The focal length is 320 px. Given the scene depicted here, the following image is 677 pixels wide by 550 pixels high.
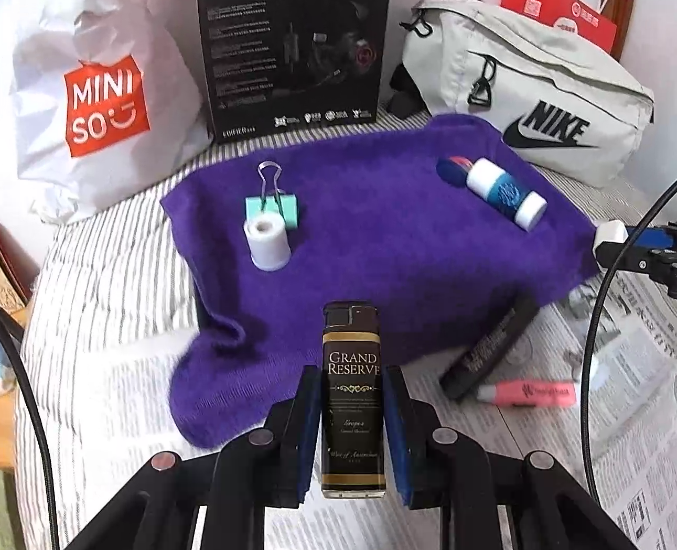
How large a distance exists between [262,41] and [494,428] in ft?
1.32

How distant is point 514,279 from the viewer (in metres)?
0.23

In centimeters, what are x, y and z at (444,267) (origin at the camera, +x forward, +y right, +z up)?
(23.5, 8.1, 0.6)

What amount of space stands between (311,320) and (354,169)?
171 mm

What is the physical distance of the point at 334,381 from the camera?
0.377 ft

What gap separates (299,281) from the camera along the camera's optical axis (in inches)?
8.86

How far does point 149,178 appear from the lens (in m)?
0.30

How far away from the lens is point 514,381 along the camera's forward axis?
0.17 meters

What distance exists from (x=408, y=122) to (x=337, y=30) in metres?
0.17

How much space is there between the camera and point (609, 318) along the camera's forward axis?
8.26 inches

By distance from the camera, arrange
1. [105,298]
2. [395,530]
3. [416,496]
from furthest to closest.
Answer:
[105,298] > [395,530] > [416,496]

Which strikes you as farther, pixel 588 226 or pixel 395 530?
pixel 588 226

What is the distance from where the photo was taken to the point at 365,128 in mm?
390

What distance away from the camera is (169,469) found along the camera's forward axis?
0.06 m

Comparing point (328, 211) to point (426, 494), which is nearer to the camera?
point (426, 494)

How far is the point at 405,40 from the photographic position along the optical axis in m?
0.36

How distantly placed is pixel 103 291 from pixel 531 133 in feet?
1.60

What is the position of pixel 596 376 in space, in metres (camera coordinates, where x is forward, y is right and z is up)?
(0.159, 0.175, -0.066)

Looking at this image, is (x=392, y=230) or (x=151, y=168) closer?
(x=392, y=230)

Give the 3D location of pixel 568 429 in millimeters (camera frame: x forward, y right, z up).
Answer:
(155, 152, -101)

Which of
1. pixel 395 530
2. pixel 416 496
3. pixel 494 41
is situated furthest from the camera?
pixel 494 41

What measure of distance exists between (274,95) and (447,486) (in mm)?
389

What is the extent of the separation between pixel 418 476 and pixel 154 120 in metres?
0.33
